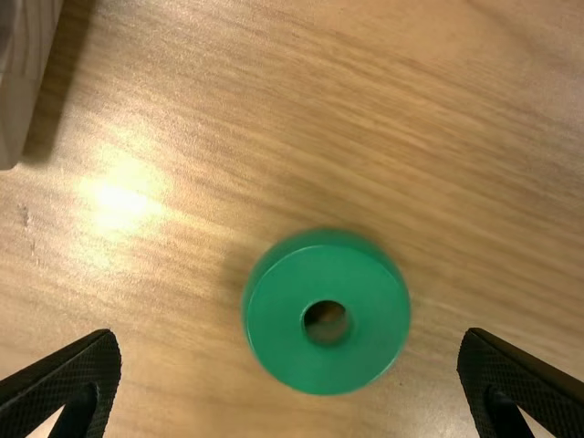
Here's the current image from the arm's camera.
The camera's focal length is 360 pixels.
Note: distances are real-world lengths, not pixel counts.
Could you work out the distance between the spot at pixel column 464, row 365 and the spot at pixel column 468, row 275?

0.050 m

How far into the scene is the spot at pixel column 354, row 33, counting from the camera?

0.120 m

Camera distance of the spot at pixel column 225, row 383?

0.143 m

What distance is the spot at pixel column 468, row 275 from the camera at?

0.133 m

